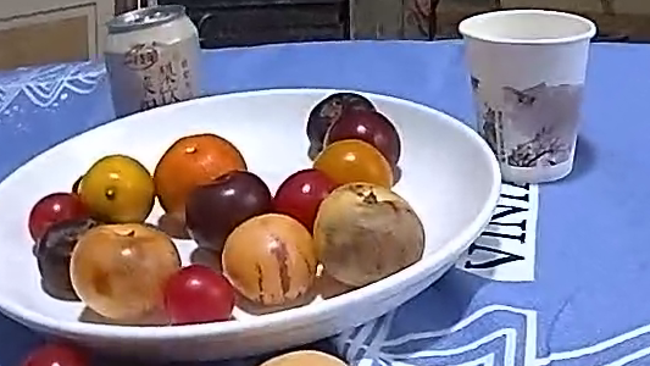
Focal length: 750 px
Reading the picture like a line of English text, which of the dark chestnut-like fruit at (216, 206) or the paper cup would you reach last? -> The paper cup.
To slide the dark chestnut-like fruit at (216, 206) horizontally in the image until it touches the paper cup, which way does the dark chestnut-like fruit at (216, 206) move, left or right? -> Right.
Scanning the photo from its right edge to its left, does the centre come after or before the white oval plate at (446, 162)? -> After.
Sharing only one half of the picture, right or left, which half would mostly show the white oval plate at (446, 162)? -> Right.
